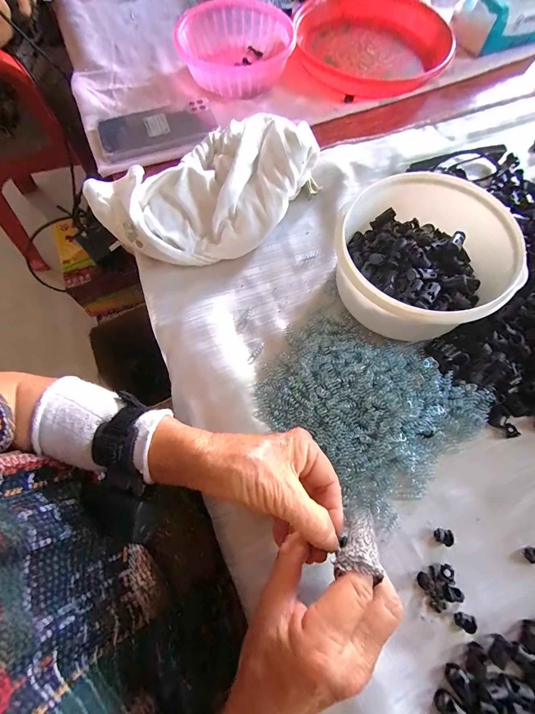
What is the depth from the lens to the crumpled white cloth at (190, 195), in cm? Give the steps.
Edge pixels: (111, 233), (319, 149)
True span across the line of sight ~ 26.7 cm
Span in the image = sqrt((319 - 111)**2 + (233 - 149)**2) = 224 px
Focal length ~ 310 px
Distance from the camera = focal length * true span / span in the image = 310 * 26.7 / 224 = 37.0 cm
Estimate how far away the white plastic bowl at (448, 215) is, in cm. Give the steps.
Edge pixels: (335, 253), (526, 253)
True span across the line of sight ~ 19.5 cm
Span in the image = 526 - 335 = 191 px
Distance from the camera = focal length * true span / span in the image = 310 * 19.5 / 191 = 31.6 cm
